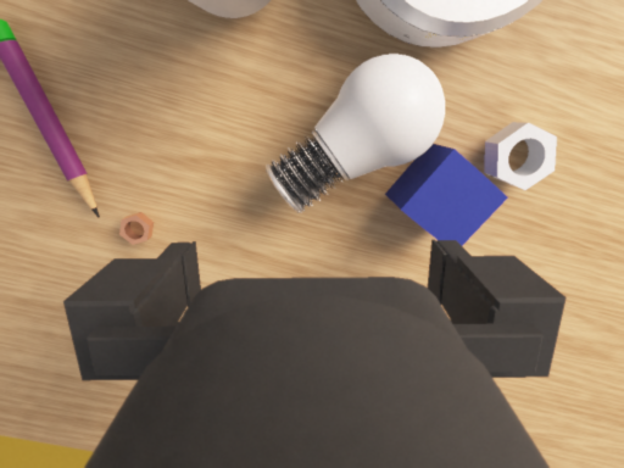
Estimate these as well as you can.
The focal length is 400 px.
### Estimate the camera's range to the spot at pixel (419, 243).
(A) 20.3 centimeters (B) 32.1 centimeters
(A)

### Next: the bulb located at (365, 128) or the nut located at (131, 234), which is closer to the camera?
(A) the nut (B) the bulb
(B)

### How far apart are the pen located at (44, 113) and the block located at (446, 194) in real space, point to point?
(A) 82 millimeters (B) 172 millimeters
(B)

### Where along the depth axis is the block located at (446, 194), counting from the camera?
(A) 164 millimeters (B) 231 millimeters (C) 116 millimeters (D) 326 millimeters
(A)

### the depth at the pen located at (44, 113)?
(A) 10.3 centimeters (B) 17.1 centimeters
(B)

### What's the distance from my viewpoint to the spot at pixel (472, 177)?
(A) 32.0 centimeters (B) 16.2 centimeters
(B)

